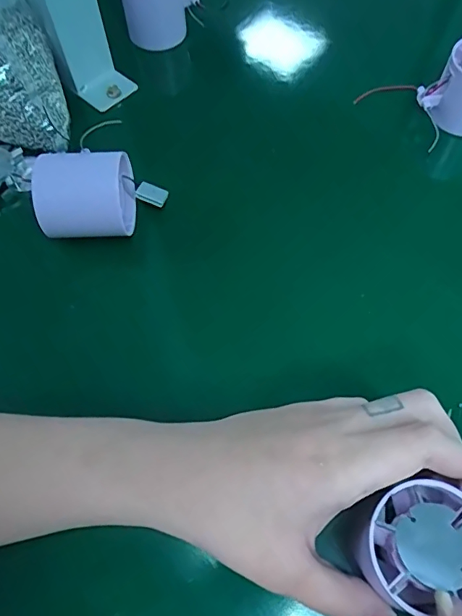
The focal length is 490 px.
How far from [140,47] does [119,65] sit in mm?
33

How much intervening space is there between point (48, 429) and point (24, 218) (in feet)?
0.66

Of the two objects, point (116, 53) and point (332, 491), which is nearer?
point (332, 491)

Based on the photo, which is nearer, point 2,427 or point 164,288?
point 2,427

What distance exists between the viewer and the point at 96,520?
231 millimetres

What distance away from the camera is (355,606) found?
0.21 m

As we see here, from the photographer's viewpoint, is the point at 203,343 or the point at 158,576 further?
the point at 203,343

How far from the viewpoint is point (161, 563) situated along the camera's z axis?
241 millimetres

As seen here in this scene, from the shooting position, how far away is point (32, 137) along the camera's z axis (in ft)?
1.20

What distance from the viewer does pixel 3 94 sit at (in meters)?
0.34

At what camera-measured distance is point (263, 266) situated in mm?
673

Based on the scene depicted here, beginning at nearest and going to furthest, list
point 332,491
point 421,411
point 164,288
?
point 332,491
point 421,411
point 164,288

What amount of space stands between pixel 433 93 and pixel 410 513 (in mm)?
325

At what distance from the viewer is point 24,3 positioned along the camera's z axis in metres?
0.34

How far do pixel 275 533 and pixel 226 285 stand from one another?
1.506 ft

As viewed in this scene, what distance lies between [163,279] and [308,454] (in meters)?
0.41

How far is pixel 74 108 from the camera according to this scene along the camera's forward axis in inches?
15.47

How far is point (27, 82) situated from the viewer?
34.6 centimetres

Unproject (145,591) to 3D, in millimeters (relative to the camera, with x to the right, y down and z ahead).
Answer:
(-42, 138, 242)

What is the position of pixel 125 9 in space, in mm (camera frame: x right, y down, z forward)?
(-93, -263, 428)

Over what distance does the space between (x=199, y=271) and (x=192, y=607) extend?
0.43 m

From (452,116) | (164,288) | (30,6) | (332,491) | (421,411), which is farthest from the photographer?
(164,288)

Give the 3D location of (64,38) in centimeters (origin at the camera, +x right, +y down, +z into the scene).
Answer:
(-12.0, -19.6, 35.4)
